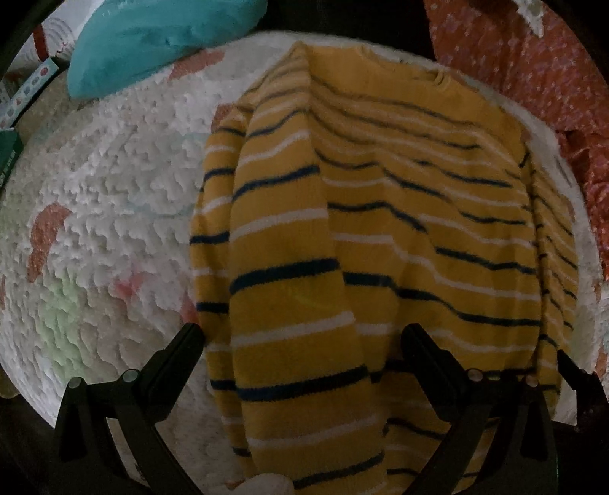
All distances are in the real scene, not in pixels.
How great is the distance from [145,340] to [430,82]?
394 millimetres

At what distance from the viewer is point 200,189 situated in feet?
0.512

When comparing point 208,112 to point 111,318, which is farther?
point 208,112

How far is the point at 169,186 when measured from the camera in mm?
162

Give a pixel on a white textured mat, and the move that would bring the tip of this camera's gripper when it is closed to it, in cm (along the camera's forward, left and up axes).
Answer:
[106, 213], offset (1.8, 17.1, 7.3)

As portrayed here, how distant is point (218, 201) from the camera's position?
0.427ft

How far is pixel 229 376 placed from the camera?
108mm

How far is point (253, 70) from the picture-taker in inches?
8.68

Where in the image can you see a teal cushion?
(152, 41)

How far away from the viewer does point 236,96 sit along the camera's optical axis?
7.96 inches

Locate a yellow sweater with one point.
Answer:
[380,213]

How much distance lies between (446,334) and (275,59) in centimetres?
35.0

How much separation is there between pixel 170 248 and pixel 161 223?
2.4cm

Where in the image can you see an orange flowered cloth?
(533, 75)

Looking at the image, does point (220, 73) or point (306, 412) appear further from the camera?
point (220, 73)

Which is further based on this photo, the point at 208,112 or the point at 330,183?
the point at 208,112

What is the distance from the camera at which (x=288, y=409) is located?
8.0 cm

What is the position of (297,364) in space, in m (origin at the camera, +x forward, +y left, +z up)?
(0.086, 0.002, -0.043)

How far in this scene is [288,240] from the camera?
0.102m

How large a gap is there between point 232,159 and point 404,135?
14.4 centimetres

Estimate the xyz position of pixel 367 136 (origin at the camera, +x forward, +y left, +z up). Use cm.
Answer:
(16.6, -5.2, 9.6)
